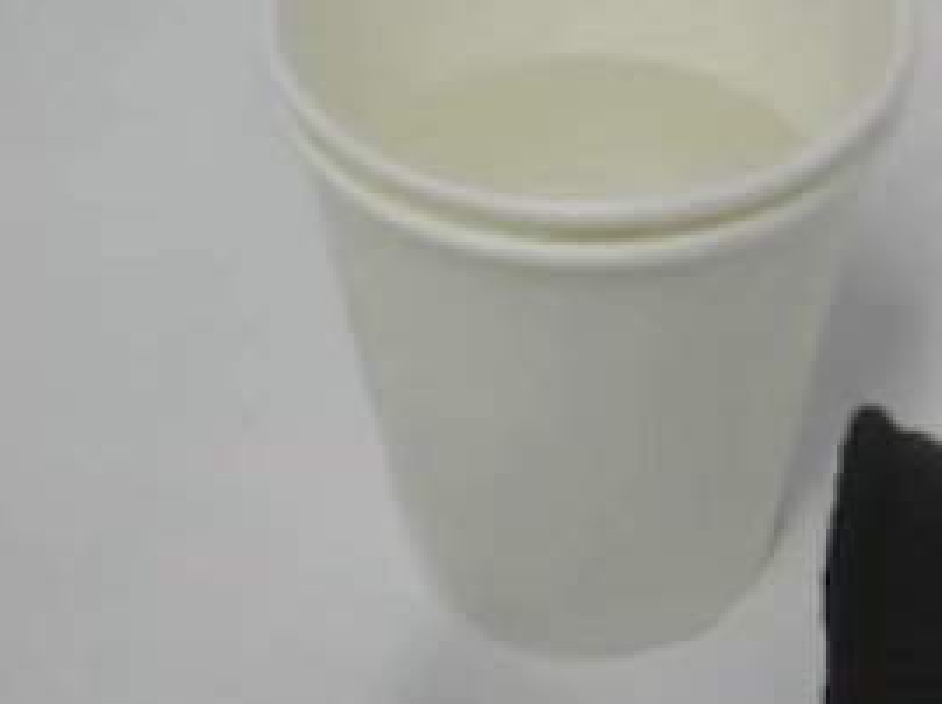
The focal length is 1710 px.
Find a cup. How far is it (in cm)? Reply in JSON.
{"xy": [597, 64], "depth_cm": 23.2}
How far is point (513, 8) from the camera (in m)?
0.23
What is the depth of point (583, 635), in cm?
23.1
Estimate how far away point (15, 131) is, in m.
0.33
